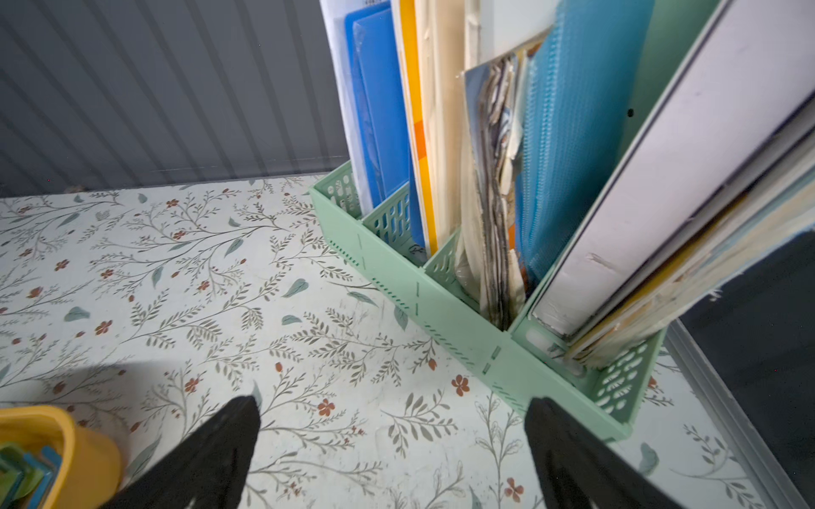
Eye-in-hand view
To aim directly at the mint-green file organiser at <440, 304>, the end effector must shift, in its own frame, down.
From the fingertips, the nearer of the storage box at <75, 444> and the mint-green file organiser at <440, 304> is the mint-green file organiser.
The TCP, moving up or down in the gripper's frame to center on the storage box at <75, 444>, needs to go 5.1 inches down.
